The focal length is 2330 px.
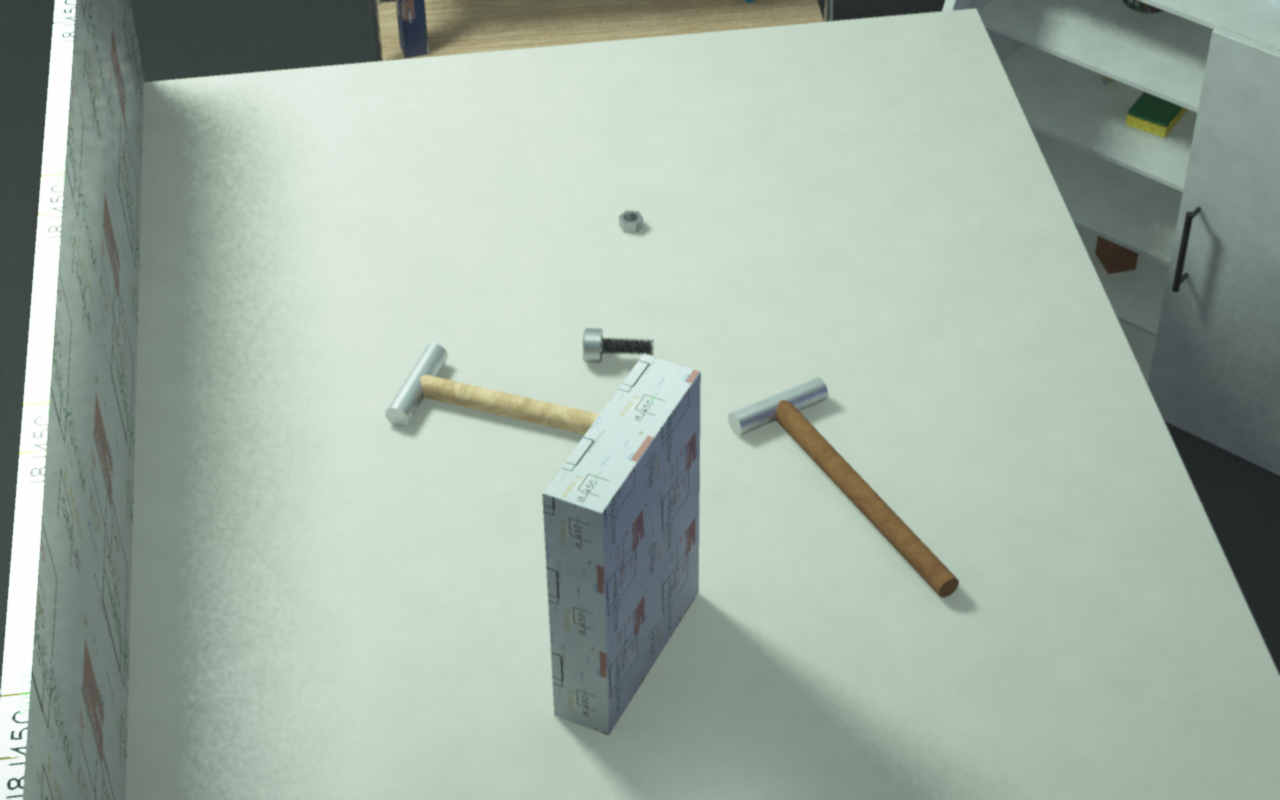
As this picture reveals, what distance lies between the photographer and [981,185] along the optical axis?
9.146ft

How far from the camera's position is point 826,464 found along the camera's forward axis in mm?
2407

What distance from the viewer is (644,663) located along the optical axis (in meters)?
2.206

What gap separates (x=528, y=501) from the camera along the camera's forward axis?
7.876 ft

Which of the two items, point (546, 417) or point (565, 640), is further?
point (546, 417)

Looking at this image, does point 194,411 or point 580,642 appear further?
point 194,411

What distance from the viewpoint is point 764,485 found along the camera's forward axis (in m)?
2.414

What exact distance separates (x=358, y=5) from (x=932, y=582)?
2577 mm

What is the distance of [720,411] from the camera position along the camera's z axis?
2.498m

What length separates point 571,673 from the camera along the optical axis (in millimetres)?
2135

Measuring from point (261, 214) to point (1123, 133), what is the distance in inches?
54.39

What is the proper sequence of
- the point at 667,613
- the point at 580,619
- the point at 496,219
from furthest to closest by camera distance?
the point at 496,219 → the point at 667,613 → the point at 580,619

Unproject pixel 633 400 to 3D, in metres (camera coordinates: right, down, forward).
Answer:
(-0.006, 0.000, 2.077)

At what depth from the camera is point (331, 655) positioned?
2248 mm

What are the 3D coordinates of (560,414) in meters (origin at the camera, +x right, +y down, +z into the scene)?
(-0.084, 0.015, 2.463)

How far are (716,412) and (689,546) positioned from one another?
0.979 ft

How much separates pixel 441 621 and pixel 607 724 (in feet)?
0.719
